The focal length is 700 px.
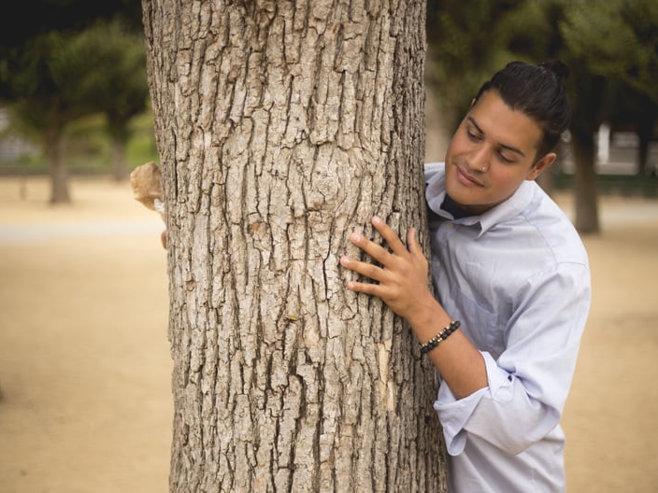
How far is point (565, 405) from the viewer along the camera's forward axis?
5.38 metres

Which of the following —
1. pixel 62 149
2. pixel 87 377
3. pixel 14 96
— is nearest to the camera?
pixel 87 377

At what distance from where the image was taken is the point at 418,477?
177 cm

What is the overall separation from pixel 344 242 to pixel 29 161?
41.1 m

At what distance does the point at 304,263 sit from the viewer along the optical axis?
5.24ft

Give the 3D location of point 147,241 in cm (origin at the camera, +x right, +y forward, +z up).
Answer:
(-387, 1496, 11)

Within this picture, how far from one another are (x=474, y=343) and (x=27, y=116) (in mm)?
22612

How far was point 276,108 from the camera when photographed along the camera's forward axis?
5.17ft

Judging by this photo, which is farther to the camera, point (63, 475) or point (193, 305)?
point (63, 475)

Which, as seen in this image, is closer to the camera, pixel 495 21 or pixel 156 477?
pixel 156 477

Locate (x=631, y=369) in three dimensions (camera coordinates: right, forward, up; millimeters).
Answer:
(2744, 6323, -1115)

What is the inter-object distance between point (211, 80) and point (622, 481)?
3750 millimetres

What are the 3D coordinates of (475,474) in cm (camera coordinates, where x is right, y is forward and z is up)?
(37, 178, -58)

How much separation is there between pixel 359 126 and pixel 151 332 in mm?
6380

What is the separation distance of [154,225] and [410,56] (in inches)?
678

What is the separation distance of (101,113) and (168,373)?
22993mm

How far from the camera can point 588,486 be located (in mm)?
4124

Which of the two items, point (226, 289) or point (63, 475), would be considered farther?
point (63, 475)

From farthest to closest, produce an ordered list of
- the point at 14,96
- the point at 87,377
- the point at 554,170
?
1. the point at 554,170
2. the point at 14,96
3. the point at 87,377

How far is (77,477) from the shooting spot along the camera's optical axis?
4.22 meters

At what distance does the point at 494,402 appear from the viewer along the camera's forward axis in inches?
61.1

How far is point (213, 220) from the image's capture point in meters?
1.64

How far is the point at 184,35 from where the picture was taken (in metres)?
1.62
